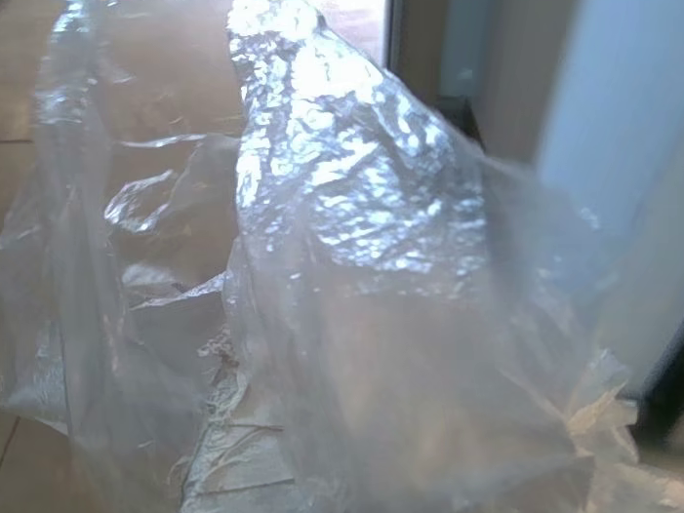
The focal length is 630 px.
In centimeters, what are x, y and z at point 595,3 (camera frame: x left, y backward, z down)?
(-25.1, -68.4, -25.3)

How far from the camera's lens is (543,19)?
83.3 cm

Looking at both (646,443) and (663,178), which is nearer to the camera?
(663,178)

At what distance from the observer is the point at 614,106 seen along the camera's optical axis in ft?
2.10

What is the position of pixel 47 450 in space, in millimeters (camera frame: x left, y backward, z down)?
(392, -781, 258)

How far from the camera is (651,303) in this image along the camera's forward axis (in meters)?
0.67

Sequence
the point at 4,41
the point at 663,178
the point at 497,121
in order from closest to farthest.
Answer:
the point at 663,178 < the point at 497,121 < the point at 4,41

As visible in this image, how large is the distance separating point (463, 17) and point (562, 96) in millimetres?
440

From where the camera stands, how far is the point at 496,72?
106.2cm

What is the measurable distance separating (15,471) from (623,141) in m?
0.79

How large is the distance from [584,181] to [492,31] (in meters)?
0.48

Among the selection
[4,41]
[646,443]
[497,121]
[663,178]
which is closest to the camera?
[663,178]

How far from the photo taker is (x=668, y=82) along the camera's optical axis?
0.55 m

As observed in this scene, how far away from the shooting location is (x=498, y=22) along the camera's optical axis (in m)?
1.05

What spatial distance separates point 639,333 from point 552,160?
0.755ft

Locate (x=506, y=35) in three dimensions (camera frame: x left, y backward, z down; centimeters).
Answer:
(-24.1, -99.9, -32.9)

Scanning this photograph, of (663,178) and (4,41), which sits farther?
(4,41)

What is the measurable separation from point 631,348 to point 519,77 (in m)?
0.42

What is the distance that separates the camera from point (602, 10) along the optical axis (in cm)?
66.8

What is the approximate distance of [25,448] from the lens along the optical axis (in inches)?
30.69

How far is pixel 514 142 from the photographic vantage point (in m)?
0.96

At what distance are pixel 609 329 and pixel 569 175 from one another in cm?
17.9
